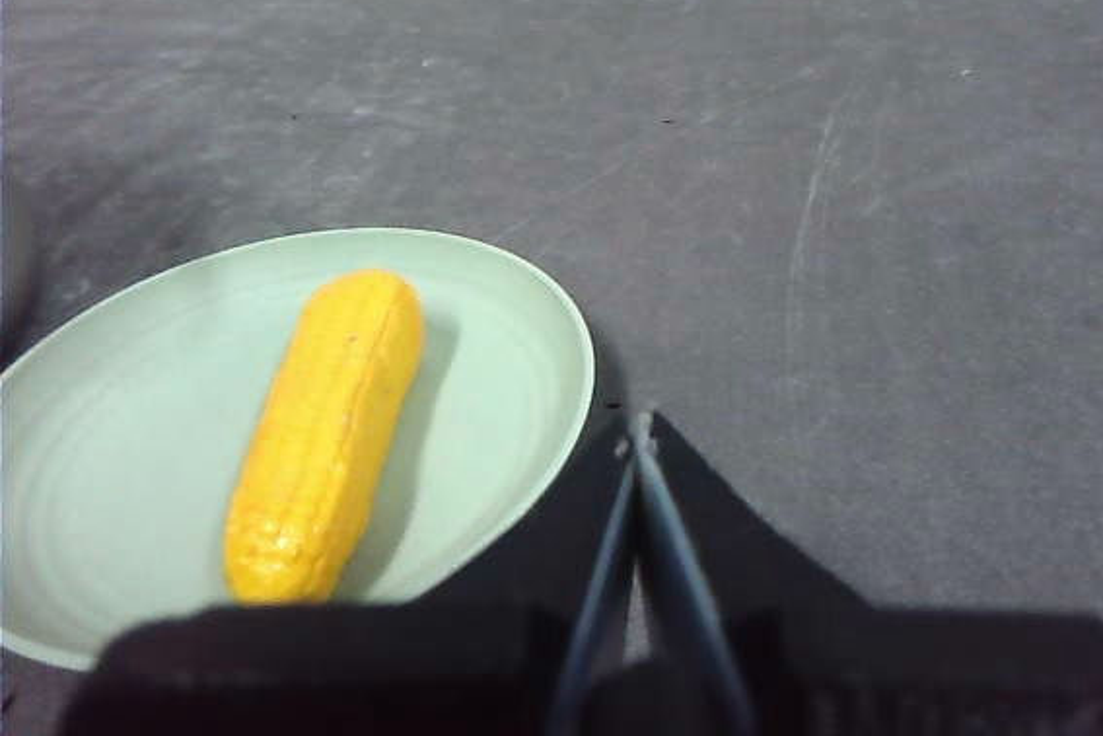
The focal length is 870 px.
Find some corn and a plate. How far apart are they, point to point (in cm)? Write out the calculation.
Corn: at (327, 429), depth ~ 25.3 cm
Plate: at (508, 367), depth ~ 32.4 cm
Gap in the image plane ~ 4.2 cm
Depth gap = 32.4 - 25.3 = 7.1 cm
Straight-line distance = sqrt(gap in the image plane**2 + depth gap**2) = sqrt(4.2**2 + 7.1**2) = 8.2 cm
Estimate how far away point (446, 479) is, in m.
0.282
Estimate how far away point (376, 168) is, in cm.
47.5
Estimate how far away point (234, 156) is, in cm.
49.1
